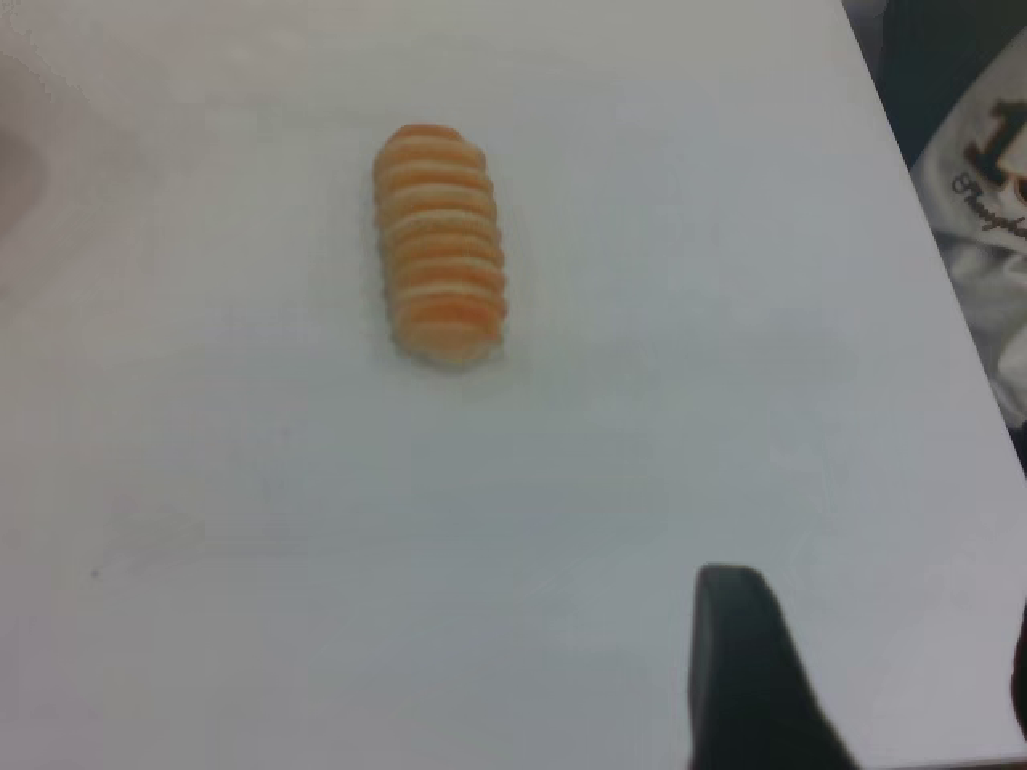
Jaw opening for the bread? No need to be exact. Use a full sentence.
Edge to edge, the bread spans 64mm.
